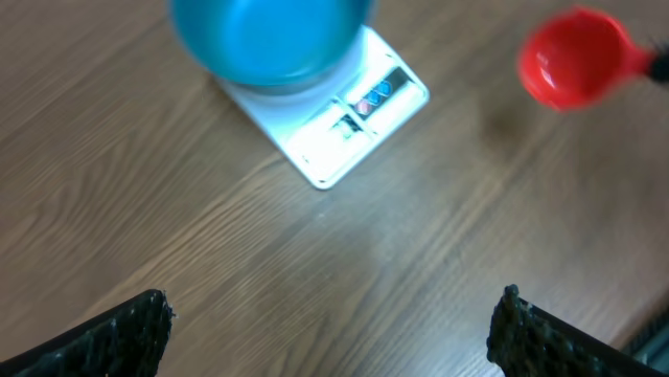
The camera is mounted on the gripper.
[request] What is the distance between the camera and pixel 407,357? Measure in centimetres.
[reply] 33.1 centimetres
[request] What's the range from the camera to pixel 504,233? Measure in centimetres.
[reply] 34.4 centimetres
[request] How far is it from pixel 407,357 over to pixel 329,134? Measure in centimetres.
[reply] 23.2 centimetres
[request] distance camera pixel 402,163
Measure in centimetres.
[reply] 35.5 centimetres
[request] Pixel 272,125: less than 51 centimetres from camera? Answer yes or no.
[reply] Yes
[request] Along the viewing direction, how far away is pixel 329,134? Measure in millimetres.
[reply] 342 millimetres
